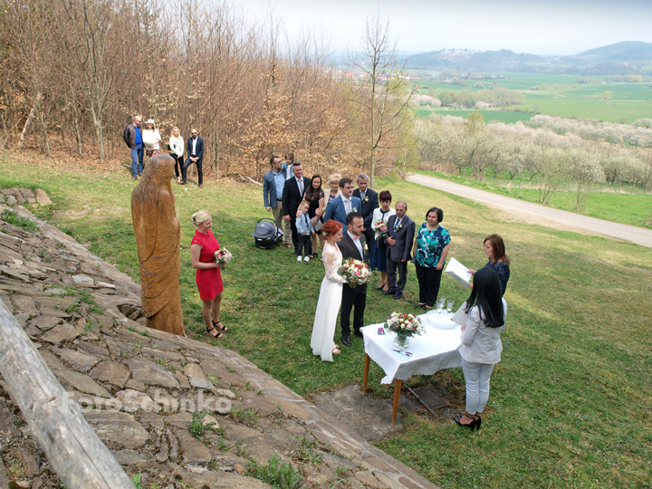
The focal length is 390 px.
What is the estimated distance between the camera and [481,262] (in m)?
13.7

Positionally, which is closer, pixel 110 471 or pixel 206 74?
pixel 110 471

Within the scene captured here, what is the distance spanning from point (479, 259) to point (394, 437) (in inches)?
412

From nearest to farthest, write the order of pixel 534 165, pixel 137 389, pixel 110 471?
pixel 110 471, pixel 137 389, pixel 534 165

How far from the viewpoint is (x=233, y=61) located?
18812 millimetres

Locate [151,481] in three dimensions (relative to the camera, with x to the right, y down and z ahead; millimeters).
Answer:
(-1120, 1522, 2496)

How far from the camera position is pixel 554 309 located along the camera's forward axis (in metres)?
10.0

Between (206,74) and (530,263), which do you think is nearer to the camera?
(530,263)

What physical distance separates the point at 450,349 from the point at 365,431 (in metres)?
1.53

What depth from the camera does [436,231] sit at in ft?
25.5

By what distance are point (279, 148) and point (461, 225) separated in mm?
10536

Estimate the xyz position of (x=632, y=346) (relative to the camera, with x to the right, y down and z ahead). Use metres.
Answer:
(6.46, 2.15, 8.18)

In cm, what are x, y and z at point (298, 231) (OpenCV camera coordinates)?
(-70, -33, 982)

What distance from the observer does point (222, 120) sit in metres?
19.8

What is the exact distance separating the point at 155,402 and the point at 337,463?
5.63 feet

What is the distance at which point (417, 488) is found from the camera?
3791 mm

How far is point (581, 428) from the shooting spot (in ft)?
17.1

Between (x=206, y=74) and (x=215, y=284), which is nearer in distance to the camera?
(x=215, y=284)

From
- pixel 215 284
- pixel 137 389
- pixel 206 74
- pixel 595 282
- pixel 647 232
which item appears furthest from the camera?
pixel 647 232

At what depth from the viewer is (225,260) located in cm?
580

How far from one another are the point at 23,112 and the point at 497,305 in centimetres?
2008

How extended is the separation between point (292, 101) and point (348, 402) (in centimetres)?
1890

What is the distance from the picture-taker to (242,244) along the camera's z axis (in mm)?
10711
